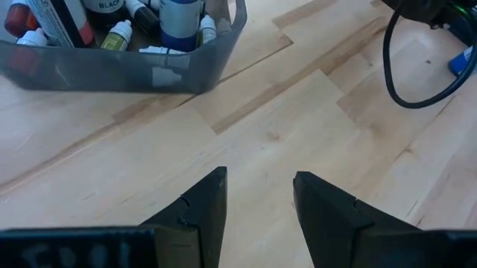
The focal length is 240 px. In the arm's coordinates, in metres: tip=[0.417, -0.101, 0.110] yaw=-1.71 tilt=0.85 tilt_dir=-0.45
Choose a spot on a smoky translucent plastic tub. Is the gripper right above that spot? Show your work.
Smoky translucent plastic tub: at (42, 68)
Going straight down, the gripper lands at: (214, 210)
Error right in the picture: about -0.138 m
Error up in the picture: about 0.091 m
Picture right, in the arm's axes = (cos(yaw), sin(yaw)) = (cos(-1.71), sin(-1.71)) = (-0.139, -0.990)
Picture up, in the arm's axes = (-sin(yaw), cos(yaw)) = (0.990, -0.139)
Move = error right * picture right + error up * picture up = -0.138 * (-0.139, -0.990) + 0.091 * (0.990, -0.139) = (0.109, 0.124) m
New position = tip + move = (0.417, -0.101) + (0.109, 0.124) = (0.526, 0.023) m
Length of the move = sqrt(0.109^2 + 0.124^2) = 0.165 m
Lined up (within 0.02 m)? 0.165 >= 0.02, so no
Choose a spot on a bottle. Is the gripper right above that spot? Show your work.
Bottle: at (116, 41)
Going straight down, the gripper lands at: (214, 210)
Error right in the picture: about -0.098 m
Error up in the picture: about 0.137 m
Picture right, in the arm's axes = (cos(yaw), sin(yaw)) = (cos(-1.71), sin(-1.71)) = (-0.139, -0.990)
Picture up, in the arm's axes = (-sin(yaw), cos(yaw)) = (0.990, -0.139)
Move = error right * picture right + error up * picture up = -0.098 * (-0.139, -0.990) + 0.137 * (0.990, -0.139) = (0.149, 0.078) m
New position = tip + move = (0.417, -0.101) + (0.149, 0.078) = (0.566, -0.023) m
Length of the move = sqrt(0.149^2 + 0.078^2) = 0.168 m
Lined up (within 0.02 m)? 0.168 >= 0.02, so no
